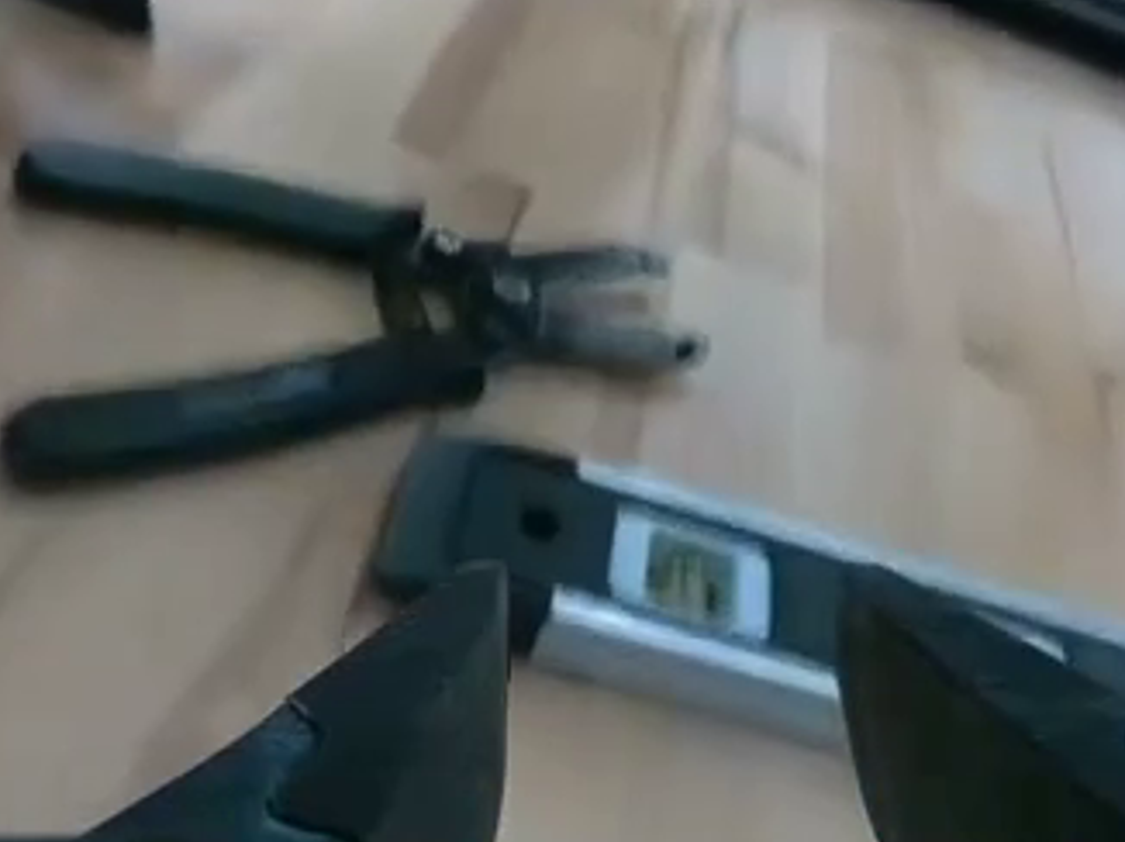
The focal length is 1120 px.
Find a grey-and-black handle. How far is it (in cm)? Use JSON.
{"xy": [94, 181], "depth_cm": 25.3}
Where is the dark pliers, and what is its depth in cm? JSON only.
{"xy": [146, 426], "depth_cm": 20.8}
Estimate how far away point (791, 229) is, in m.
0.342
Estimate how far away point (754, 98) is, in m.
0.401
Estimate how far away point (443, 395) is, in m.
0.242
